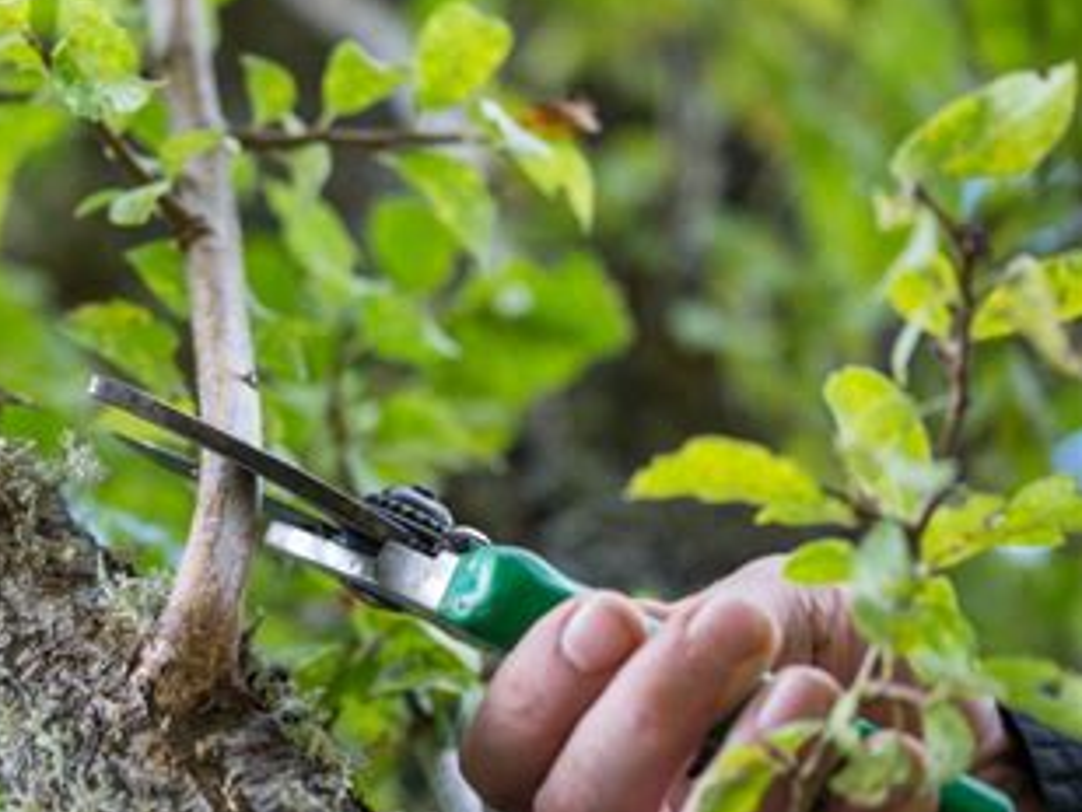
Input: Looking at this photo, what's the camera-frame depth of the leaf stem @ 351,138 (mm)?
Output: 602
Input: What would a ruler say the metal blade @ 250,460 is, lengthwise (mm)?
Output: 60
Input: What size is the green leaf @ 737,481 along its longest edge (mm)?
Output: 34
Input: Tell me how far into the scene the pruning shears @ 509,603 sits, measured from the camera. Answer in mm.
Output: 494
